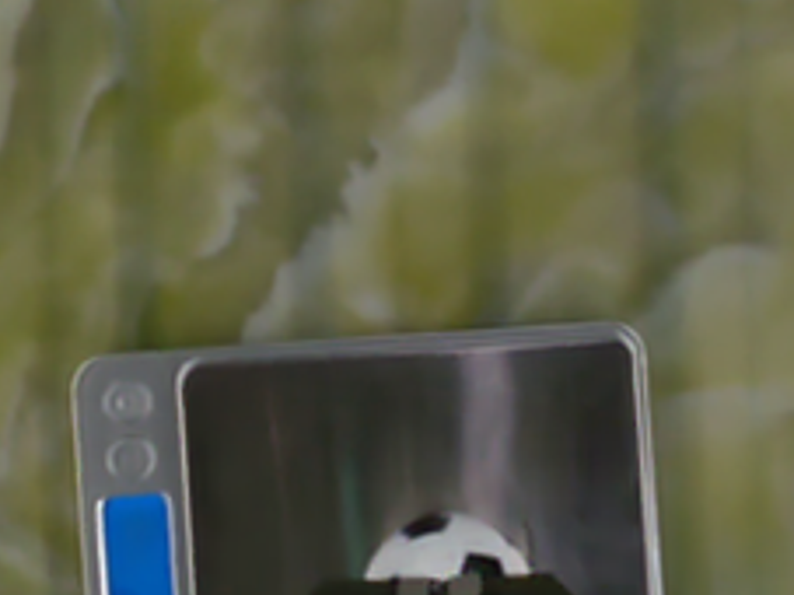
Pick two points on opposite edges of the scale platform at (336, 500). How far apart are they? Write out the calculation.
True size ~ 12.9 cm
Edges: (83, 520), (652, 476)
Size in the image = sqrt((652 - 83)**2 + (520 - 476)**2) = 571 px
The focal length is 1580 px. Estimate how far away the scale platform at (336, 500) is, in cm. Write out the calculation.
Distance = focal length * true size / size in the image = 1580 * 12.9 / 571 = 35.7 cm
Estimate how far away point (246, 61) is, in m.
0.366
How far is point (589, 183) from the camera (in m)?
0.366
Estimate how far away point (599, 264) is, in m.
0.366
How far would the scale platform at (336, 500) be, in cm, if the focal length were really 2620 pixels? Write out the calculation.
Distance = focal length * true size / size in the image = 2620 * 12.9 / 571 = 59.2 cm
